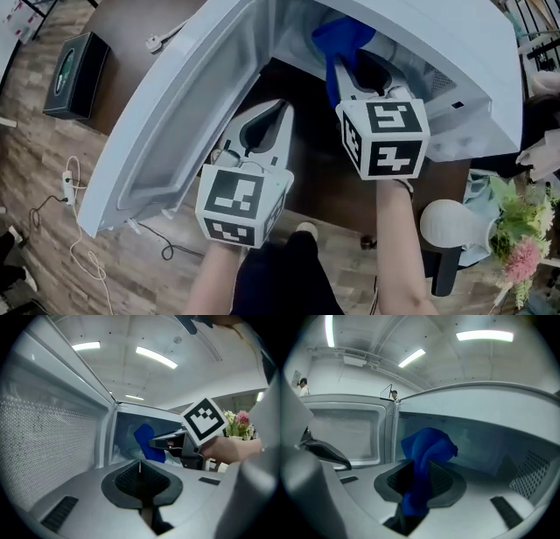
Please compute the straight-line distance between the spot at pixel (418,395) and the cloth seen at (426,446).
(A) 143 millimetres
(B) 92 millimetres
(C) 343 millimetres
(D) 222 millimetres
B
Can you tell how far the cloth seen at (426,446) is from the camera?
(A) 71 millimetres
(B) 106 millimetres
B
Of the spot at pixel (418,395) and the spot at pixel (379,441), which one is farther from the camera?
(A) the spot at pixel (379,441)
(B) the spot at pixel (418,395)
A
Does the spot at pixel (433,469) lie farther from the camera than the spot at pixel (411,400)?
(A) Yes
(B) No
B
Which of the spot at pixel (459,375) and the spot at pixel (378,446) is at the front, depth-wise?
(A) the spot at pixel (459,375)
(B) the spot at pixel (378,446)
B
